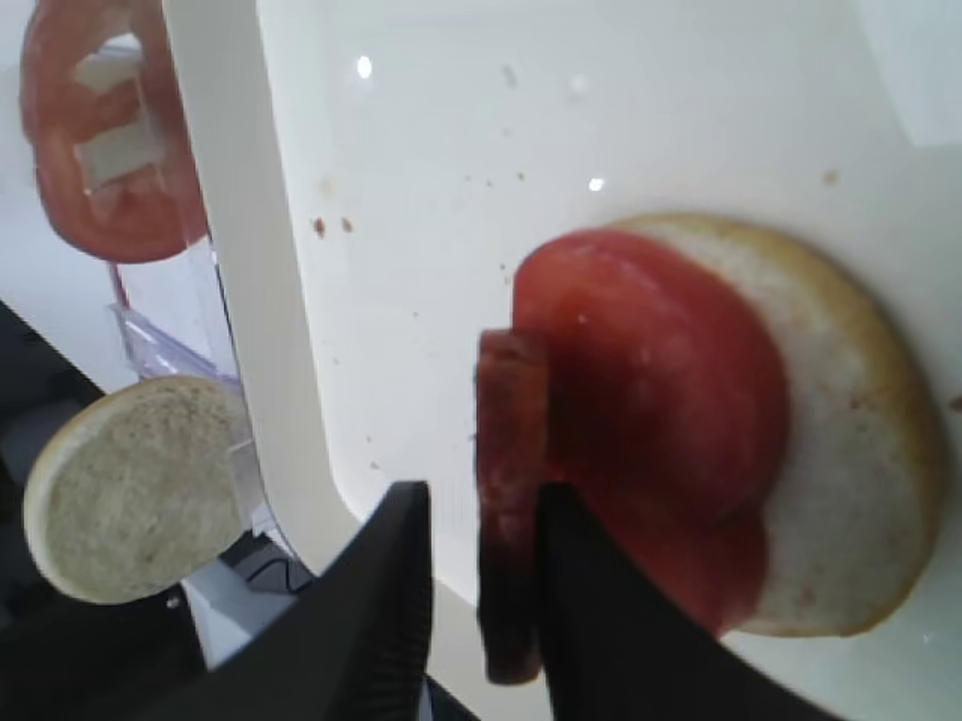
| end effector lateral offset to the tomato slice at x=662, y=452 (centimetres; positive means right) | 3.2 |
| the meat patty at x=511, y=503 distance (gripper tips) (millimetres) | 22 |
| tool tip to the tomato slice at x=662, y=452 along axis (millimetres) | 8 |
